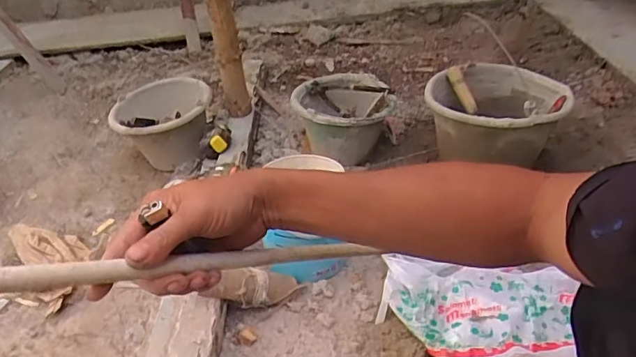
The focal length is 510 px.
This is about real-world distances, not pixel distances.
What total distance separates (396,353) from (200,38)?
1823 millimetres

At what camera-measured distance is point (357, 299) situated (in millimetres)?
938

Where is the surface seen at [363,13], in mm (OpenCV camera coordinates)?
(207, -748, 2331)

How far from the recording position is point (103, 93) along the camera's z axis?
1.891 metres

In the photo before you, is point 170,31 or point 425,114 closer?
point 425,114

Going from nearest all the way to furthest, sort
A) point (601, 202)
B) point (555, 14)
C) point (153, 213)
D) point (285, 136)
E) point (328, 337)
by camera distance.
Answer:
point (601, 202)
point (153, 213)
point (328, 337)
point (285, 136)
point (555, 14)

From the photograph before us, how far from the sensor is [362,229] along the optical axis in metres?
0.449

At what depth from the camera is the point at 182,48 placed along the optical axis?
95.65 inches

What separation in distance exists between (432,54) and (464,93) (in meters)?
0.722

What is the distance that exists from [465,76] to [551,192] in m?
0.772

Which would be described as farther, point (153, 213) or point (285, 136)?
point (285, 136)

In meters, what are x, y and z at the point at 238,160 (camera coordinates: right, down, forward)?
(-0.190, -0.044, 1.230)

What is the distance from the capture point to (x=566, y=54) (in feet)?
4.947

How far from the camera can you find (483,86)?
3.799 feet

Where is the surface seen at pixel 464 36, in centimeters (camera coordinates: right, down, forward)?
(51.4, -49.7, 180.0)

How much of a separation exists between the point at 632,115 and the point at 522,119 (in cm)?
45.4

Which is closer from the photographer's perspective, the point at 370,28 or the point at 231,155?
the point at 231,155

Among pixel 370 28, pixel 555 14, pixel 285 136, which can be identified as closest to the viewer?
pixel 285 136

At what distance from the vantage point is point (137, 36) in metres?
2.484

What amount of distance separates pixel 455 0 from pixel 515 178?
1792mm

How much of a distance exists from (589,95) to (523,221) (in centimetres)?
108.5

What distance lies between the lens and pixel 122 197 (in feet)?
4.230

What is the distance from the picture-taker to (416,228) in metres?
0.442
